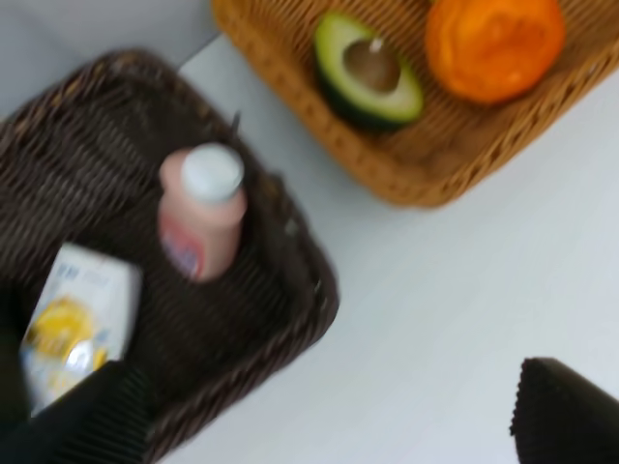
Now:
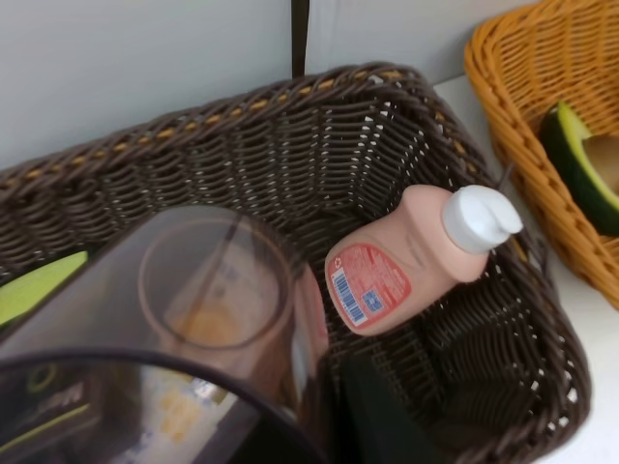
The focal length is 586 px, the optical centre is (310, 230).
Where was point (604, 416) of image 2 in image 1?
[435, 290]
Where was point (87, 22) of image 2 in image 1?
out of view
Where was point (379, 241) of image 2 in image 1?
[167, 212]
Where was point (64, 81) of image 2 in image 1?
out of view
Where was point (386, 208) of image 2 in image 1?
hidden
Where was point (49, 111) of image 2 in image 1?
out of view
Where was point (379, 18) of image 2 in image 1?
out of view
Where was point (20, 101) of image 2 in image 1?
out of view
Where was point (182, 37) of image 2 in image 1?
out of view
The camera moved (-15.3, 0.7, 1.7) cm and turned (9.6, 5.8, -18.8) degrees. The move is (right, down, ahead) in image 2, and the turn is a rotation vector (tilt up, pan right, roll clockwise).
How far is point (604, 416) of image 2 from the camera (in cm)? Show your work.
Match in image 1: (435, 290)
Lens distortion: small
With the camera's turn undone = (435, 290) rotated by (-9.6, -5.8, 18.8) degrees = (336, 417)
Disparity in x = 336 - 604 = -268 px
Pixels from centre = 336 - 310 = 26 px
Depth = (focal length · move right - pixels from centre · move ahead) / disparity = (586 · (-15.3) - 26 · 1.7) / (-268) = (-8965.8 - 44.2) / (-268) = -9010 / (-268) = 33.6 cm
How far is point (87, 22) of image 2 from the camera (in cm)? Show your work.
Match in image 1: out of view, so can't triangulate
Estimated depth ≈ 33.4 cm
